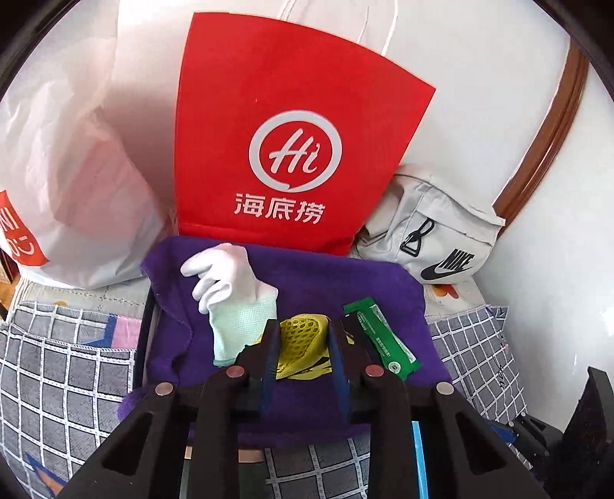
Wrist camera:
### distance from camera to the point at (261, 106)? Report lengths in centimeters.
15.6 centimeters

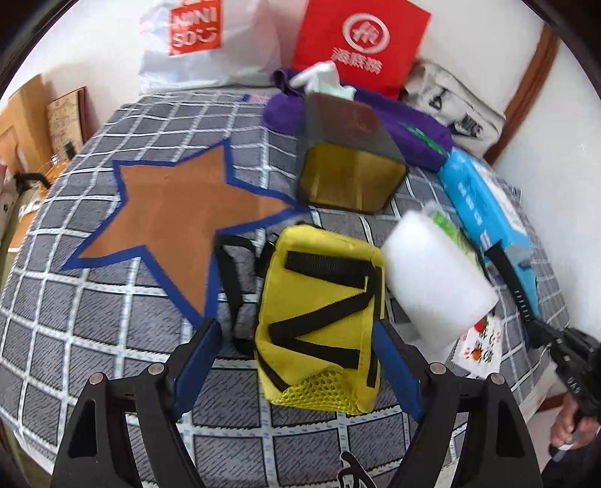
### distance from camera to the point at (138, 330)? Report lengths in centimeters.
10.6 centimeters

